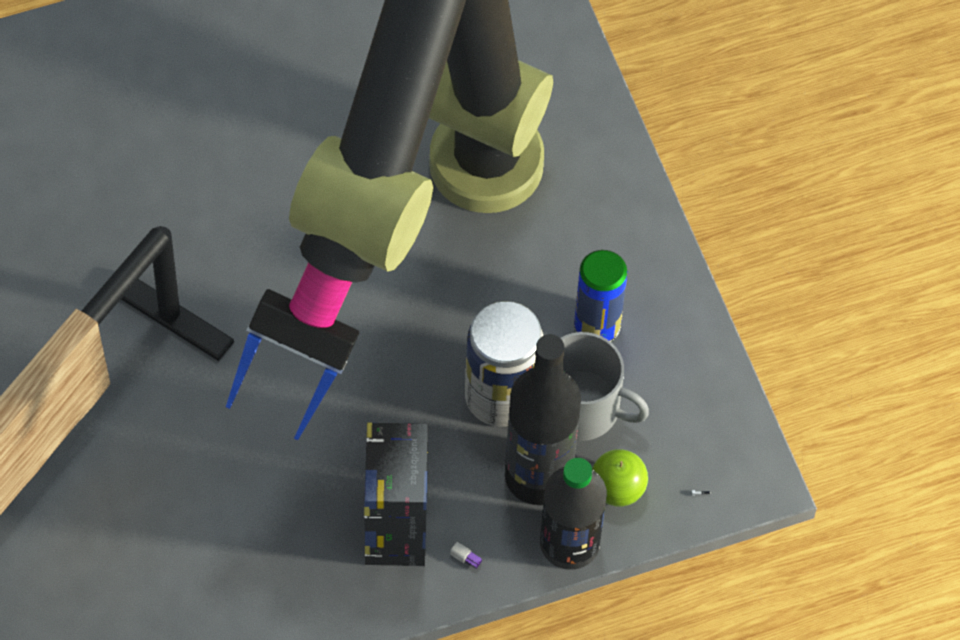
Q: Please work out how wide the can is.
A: 5 centimetres
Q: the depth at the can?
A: 370 centimetres
